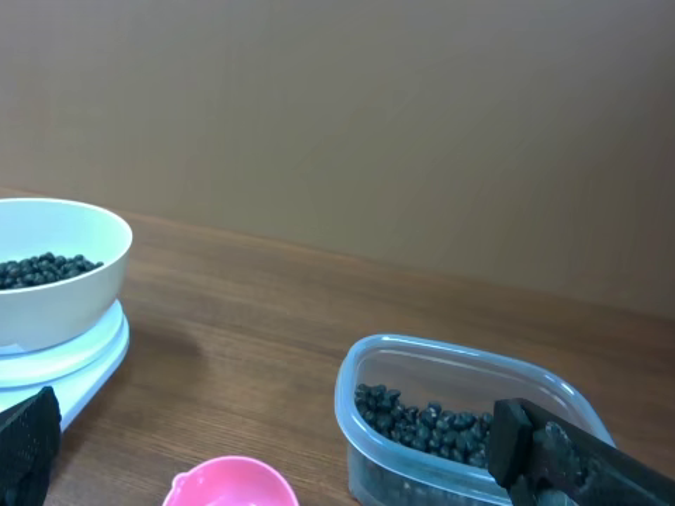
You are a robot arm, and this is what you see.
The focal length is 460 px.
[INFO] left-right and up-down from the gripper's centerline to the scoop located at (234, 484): 27 millimetres to the left and 150 millimetres down.
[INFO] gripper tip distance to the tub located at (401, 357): 255 millimetres.
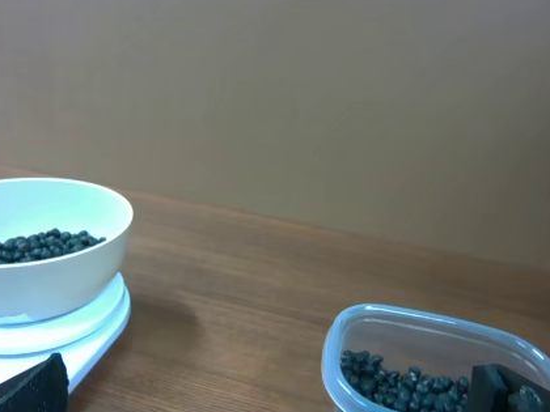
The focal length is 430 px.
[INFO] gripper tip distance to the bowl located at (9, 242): 384 millimetres.
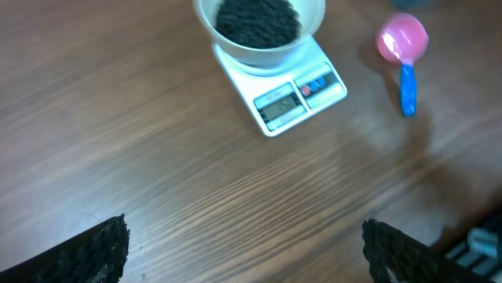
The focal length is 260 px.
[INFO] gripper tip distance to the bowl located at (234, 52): 280 millimetres.
